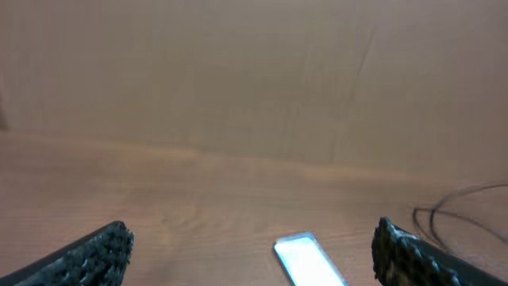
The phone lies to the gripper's right.
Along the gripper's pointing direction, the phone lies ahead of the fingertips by 200 millimeters.
